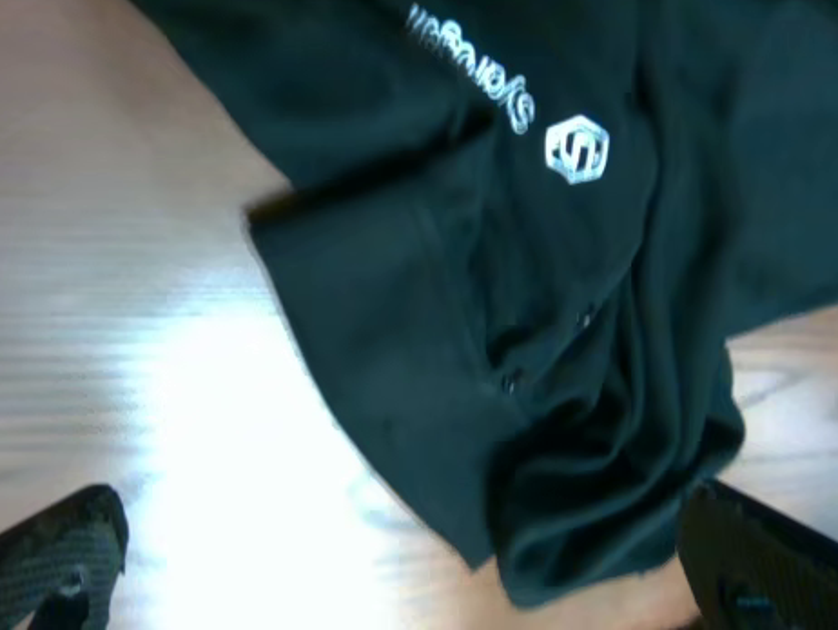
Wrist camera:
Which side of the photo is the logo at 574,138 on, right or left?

Right.

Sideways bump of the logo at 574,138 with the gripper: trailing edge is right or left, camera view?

Left.

